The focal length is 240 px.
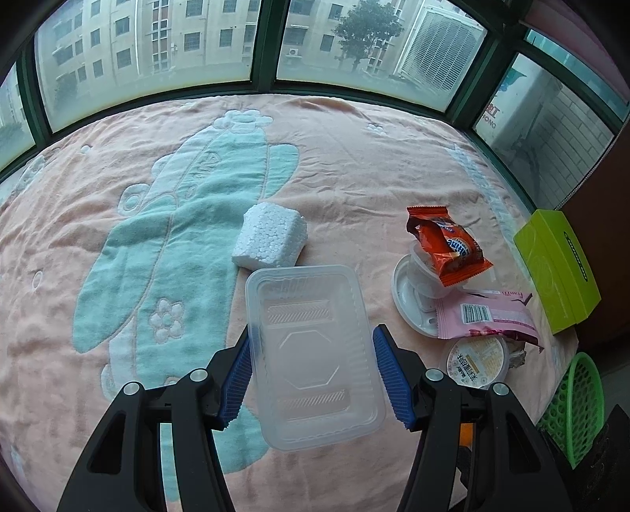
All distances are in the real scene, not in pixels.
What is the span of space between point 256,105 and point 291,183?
0.242m

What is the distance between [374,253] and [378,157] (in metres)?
0.196

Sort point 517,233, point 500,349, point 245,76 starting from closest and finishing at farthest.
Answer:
point 500,349
point 517,233
point 245,76

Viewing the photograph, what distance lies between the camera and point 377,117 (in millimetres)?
445

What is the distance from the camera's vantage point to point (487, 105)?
503 millimetres

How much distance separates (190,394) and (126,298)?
0.577ft

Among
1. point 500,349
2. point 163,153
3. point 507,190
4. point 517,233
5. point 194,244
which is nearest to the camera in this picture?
point 500,349

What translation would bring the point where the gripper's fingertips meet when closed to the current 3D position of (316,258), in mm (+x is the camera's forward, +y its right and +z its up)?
(106, 3, 44)

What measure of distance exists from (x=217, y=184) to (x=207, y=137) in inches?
4.74

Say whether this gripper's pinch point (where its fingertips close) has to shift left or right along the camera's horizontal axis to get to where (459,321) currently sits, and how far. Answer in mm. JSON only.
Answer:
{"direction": "right", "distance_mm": 129}

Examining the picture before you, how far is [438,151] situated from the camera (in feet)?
1.427

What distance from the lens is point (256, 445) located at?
0.469ft

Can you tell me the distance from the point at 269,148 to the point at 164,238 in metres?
0.196

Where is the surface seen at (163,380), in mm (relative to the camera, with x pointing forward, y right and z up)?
(152, -121, -90)

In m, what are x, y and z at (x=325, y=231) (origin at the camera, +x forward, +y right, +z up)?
(0.255, 0.012, 0.039)

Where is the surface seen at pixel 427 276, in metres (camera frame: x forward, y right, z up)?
(0.202, 0.101, -0.008)

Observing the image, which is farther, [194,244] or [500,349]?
[194,244]

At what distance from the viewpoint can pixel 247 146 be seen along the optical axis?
1.012ft

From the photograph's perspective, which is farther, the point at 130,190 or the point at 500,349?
the point at 130,190

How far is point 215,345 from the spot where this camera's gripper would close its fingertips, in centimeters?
9.5

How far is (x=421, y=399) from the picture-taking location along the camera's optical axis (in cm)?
6.5

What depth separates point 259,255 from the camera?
19.9 centimetres

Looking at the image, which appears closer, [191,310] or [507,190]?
[191,310]

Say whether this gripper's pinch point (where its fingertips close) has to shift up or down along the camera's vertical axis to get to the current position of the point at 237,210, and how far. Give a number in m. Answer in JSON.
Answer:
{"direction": "up", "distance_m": 0.094}

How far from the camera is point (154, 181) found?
247mm

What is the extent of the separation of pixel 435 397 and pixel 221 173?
30.5 cm

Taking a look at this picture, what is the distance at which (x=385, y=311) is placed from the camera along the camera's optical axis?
0.725 ft
